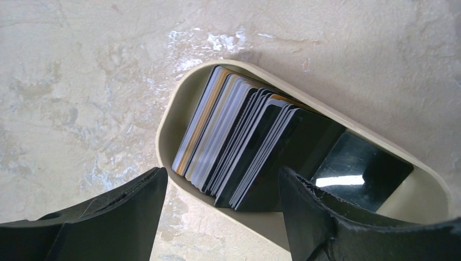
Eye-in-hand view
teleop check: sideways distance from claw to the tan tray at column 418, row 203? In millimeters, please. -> I'd say 139 mm to the right.
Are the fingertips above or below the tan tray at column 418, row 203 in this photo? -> In the photo, the fingertips are above the tan tray at column 418, row 203.
